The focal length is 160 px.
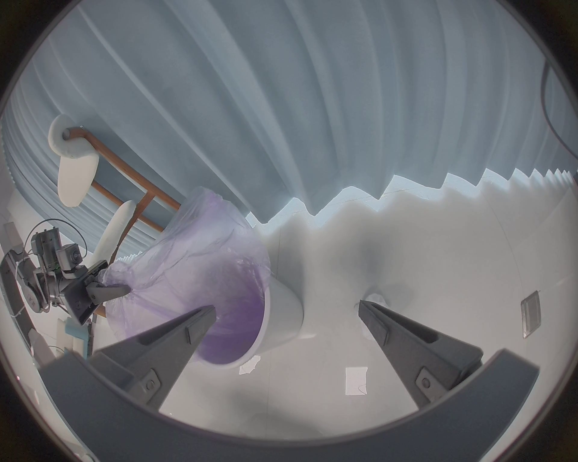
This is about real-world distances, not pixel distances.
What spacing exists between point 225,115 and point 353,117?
30.8 cm

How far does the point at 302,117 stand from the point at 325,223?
33.2cm

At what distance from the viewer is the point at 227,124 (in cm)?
33.4

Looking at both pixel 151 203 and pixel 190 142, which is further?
pixel 151 203

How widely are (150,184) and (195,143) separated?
215 mm

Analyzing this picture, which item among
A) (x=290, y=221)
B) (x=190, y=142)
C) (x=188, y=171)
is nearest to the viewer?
(x=190, y=142)

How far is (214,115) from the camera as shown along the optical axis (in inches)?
11.99

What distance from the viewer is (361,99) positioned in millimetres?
254

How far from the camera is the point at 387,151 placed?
1.144 feet

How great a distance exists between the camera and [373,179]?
429mm

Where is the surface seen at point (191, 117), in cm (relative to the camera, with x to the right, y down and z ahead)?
(-23.8, -27.8, 28.8)

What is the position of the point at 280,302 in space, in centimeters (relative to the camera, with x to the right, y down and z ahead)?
(-1.7, 13.3, 28.3)

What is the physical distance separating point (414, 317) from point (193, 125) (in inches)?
28.54

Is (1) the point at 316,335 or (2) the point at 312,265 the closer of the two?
(1) the point at 316,335

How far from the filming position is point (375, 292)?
0.366m

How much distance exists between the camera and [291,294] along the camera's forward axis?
391mm

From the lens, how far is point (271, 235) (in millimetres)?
585

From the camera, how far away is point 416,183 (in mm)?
452

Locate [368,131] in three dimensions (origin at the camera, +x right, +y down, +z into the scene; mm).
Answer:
(192, -244, 314)

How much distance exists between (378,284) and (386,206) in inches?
10.29

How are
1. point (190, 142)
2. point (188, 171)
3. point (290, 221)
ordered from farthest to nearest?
point (290, 221), point (188, 171), point (190, 142)

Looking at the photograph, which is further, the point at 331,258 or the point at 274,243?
the point at 274,243

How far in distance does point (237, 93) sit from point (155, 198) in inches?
16.06
